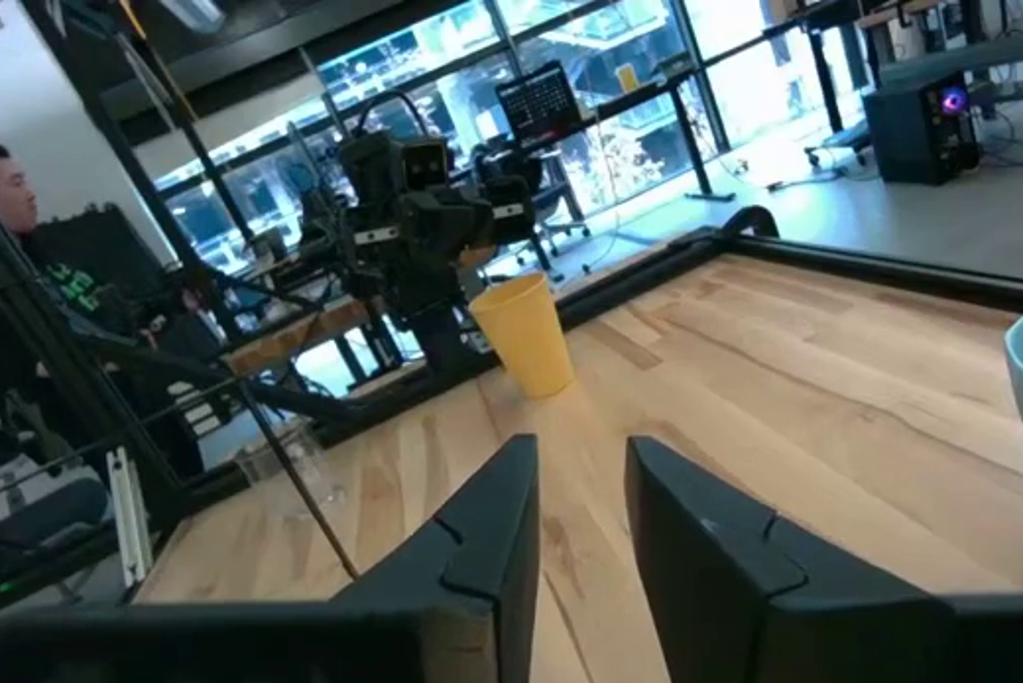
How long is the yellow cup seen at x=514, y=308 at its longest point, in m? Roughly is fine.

Looks like 0.12 m.

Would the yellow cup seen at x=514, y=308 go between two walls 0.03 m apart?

No.

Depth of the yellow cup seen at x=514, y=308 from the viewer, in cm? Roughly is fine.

Maybe 61 cm.

